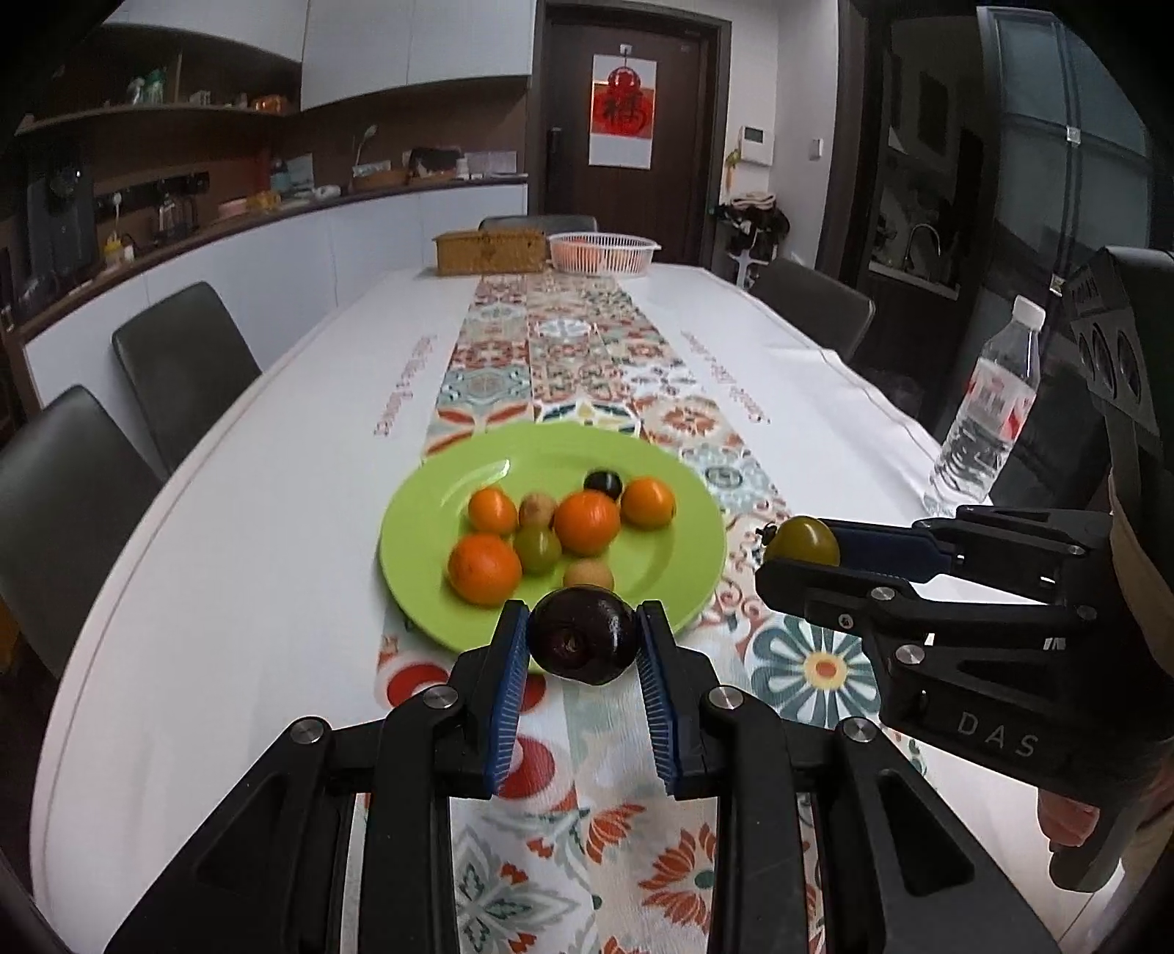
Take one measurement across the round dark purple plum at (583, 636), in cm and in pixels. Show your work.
True span: about 2.5 cm
Edges: (573, 680), (596, 587)
Span in the image = sqrt((596 - 573)^2 + (680 - 587)^2) = 96 px
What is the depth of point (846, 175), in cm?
126.1
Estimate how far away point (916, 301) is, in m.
1.67
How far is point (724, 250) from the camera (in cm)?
198.0
